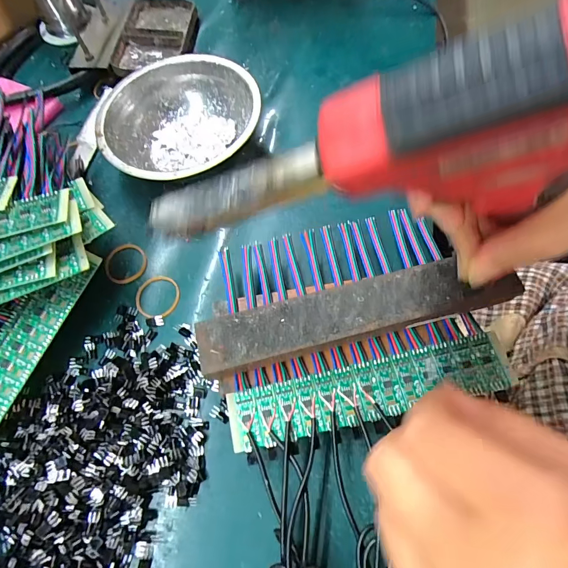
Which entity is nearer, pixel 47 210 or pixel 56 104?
pixel 47 210

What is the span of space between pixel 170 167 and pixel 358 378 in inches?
9.18

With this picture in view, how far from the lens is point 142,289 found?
270mm

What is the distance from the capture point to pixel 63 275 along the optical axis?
21.6 cm

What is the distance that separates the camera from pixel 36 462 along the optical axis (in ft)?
0.71

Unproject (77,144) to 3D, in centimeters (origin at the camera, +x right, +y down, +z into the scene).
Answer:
(-18.7, -12.6, 33.3)

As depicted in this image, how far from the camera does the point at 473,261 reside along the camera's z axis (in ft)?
0.57

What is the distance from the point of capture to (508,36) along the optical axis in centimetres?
8.9

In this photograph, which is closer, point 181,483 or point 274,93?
point 181,483

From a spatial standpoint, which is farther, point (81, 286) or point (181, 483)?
point (81, 286)

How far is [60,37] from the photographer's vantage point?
40.2 cm

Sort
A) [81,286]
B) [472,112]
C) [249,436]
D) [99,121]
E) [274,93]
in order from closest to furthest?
[472,112] < [249,436] < [81,286] < [99,121] < [274,93]

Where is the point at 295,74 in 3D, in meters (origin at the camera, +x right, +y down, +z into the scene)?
(0.011, -0.199, 0.350)

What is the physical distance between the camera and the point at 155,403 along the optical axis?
0.23 meters

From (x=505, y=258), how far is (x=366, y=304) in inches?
2.96

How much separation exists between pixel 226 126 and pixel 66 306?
19.5cm

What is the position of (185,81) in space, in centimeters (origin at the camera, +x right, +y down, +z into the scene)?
(-8.6, -17.8, 32.3)

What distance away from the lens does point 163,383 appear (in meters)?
0.23

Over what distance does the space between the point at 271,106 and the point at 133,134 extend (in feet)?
0.40

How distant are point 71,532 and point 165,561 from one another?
55mm

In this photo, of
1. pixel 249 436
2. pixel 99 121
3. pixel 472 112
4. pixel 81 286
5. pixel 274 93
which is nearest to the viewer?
pixel 472 112

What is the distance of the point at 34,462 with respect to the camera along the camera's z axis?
21.6 centimetres

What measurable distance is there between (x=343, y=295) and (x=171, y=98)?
0.25m
